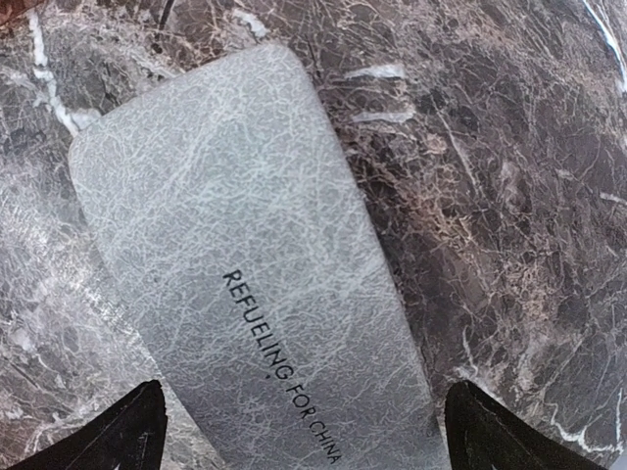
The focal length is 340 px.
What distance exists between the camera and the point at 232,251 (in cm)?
7.5

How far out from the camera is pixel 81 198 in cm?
7.0

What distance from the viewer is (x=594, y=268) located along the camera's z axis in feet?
0.428

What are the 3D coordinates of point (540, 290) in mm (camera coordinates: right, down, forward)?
(108, 25, 127)

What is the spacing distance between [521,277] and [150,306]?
0.141m

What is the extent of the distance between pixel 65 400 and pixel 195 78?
140 mm

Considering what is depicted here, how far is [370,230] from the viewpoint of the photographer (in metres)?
0.079

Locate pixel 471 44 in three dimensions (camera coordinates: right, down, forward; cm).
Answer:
(6.8, -7.8, 11.0)

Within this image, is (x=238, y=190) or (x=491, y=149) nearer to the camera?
(x=238, y=190)

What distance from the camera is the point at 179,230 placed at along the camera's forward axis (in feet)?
0.241

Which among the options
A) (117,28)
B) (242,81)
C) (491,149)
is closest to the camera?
(242,81)

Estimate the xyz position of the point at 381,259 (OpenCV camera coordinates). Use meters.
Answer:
(0.019, 0.006, 0.080)

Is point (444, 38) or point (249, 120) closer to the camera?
point (249, 120)

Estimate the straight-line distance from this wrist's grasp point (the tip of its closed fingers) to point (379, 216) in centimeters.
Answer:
6.7

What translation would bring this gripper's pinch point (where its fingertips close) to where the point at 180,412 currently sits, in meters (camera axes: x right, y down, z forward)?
(-0.049, 0.018, 0.021)

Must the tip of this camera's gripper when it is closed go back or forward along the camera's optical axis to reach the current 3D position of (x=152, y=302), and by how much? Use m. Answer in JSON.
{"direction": "back", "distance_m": 0.019}

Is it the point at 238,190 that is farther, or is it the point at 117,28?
the point at 117,28

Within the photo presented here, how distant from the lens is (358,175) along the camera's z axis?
11.2cm

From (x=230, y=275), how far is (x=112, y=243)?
0.031 meters

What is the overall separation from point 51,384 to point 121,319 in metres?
0.055

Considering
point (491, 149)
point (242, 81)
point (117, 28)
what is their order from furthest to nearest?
point (491, 149) → point (117, 28) → point (242, 81)

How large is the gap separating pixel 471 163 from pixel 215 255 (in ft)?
0.325

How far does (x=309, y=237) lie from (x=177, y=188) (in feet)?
0.106

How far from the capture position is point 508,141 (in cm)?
11.6

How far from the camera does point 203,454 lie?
118 millimetres

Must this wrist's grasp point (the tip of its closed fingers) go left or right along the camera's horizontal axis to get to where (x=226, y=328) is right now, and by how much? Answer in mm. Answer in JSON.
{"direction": "left", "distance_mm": 19}

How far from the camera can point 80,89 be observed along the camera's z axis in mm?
97
